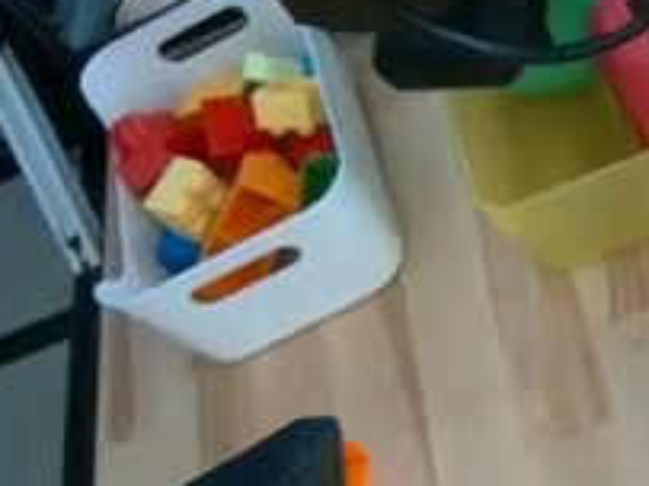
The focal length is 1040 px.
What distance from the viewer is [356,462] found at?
0.50 meters

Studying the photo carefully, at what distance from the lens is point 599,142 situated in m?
0.52

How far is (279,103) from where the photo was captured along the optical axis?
572 mm

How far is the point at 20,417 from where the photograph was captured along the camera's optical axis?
193.4cm

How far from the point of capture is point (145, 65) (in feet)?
2.16

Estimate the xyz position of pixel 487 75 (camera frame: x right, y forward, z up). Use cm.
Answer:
(6.4, 41.1, 6.6)

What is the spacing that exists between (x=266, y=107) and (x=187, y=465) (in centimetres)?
18.9

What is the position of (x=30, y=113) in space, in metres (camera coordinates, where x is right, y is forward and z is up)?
(-0.168, 0.681, 0.076)

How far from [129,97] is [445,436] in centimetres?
30.3

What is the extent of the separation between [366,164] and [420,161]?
0.184 feet

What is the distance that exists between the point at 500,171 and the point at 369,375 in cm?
12.0

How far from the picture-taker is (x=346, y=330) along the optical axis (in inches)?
21.59

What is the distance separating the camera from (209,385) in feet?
1.89

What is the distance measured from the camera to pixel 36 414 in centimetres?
191.9

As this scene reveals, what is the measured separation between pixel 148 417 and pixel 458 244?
7.46 inches

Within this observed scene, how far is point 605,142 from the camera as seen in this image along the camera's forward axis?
518 mm

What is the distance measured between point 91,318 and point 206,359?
3.90 inches

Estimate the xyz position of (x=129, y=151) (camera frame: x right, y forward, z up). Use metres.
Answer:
(-0.101, 0.611, 0.049)
